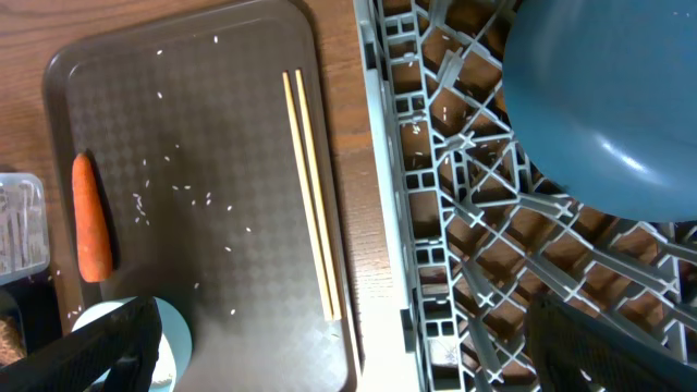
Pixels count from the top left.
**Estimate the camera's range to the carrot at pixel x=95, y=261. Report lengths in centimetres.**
36.3 centimetres

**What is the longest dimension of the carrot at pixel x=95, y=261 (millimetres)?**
132 millimetres

